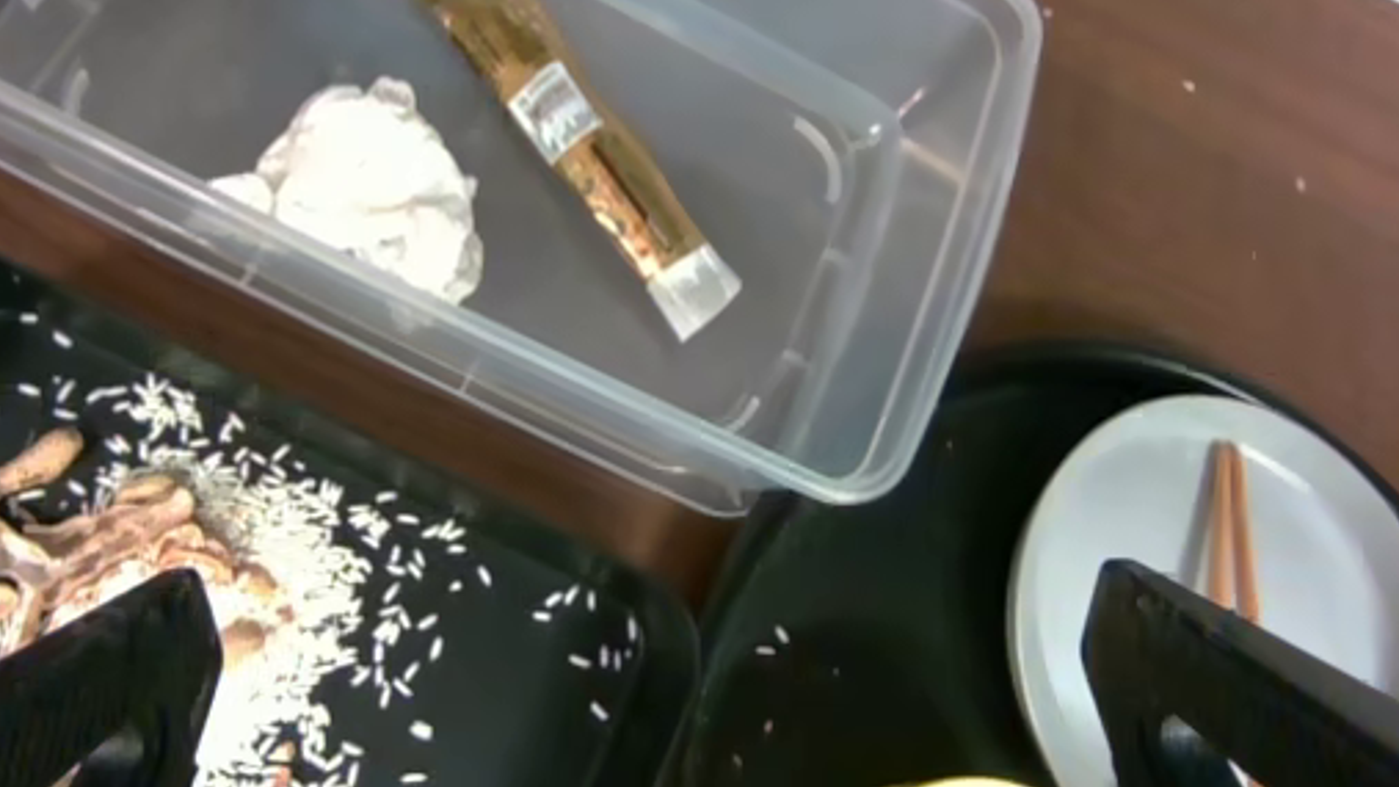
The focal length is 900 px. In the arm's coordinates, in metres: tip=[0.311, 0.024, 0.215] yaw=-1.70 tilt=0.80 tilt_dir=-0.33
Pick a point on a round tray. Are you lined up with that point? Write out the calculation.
Round tray: pixel (856, 705)
Going straight down, the gripper lands at: (519, 601)
Error right in the image ≈ 0.119 m
Error up in the image ≈ -0.034 m
Image right, in the arm's axes = (cos(yaw), sin(yaw)) = (cos(-1.70), sin(-1.70)) = (-0.129, -0.992)
Image up, in the arm's axes = (-sin(yaw), cos(yaw)) = (0.992, -0.129)
Move = error right × image right + error up × image up = 0.119 × (-0.129, -0.992) + (-0.034) × (0.992, -0.129) = (-0.049, -0.114) m
Target = tip + move = (0.311, 0.024) + (-0.049, -0.114) = (0.262, -0.090) m
Length of the move = √((-0.049)² + (-0.114)²) = 0.124 m
Lined up (within 0.02 m)? 0.124 ≥ 0.02, so no
